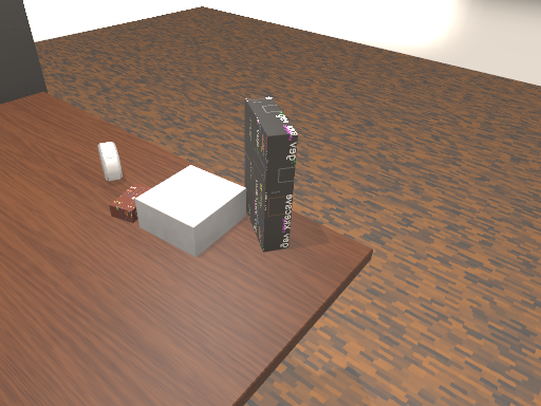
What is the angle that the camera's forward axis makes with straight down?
about 54 degrees
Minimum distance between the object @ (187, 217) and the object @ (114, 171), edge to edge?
about 5.5 in
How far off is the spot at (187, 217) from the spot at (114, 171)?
about 10.7 in
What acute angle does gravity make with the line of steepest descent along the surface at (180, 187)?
about 90 degrees
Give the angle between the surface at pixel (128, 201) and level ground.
about 0 degrees
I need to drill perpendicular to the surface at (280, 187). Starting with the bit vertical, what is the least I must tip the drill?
about 90 degrees
